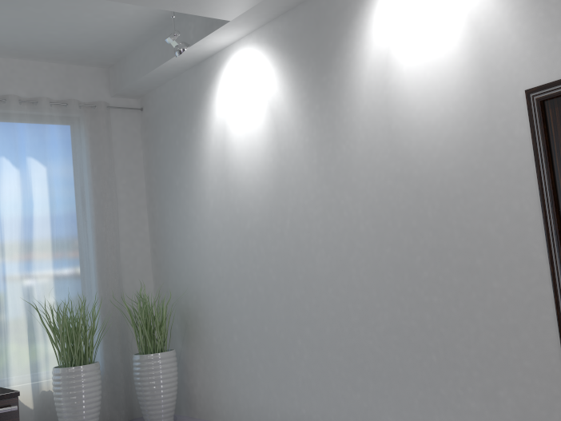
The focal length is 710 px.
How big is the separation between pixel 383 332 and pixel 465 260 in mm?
853

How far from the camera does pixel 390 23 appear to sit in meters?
4.49

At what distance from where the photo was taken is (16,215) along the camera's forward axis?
21.3ft

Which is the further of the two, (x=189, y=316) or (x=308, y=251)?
(x=189, y=316)

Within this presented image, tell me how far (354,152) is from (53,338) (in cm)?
347

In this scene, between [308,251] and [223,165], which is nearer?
[308,251]

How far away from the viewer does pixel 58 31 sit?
20.3 ft

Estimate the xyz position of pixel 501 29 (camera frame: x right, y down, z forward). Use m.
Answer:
(1.21, -0.99, 3.81)

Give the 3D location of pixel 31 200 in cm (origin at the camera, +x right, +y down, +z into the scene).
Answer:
(-229, -10, 665)

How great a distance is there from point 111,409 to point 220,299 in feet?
5.37

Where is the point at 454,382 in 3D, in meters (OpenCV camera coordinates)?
(1.03, 1.01, 4.16)

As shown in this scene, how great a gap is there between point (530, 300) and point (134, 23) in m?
4.11

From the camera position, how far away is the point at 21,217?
6506 millimetres

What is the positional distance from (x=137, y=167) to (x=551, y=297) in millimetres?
4802

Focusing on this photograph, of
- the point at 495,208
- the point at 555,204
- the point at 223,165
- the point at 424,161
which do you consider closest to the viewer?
the point at 555,204

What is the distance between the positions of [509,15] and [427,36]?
593 mm

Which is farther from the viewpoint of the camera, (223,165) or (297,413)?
(223,165)

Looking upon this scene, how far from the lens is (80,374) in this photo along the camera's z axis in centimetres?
601

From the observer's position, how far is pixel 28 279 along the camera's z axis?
6505mm

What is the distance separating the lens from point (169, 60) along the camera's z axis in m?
6.27

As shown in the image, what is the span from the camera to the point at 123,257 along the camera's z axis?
715cm

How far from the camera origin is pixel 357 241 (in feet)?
15.7

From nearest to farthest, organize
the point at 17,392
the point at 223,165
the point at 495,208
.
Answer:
the point at 17,392
the point at 495,208
the point at 223,165
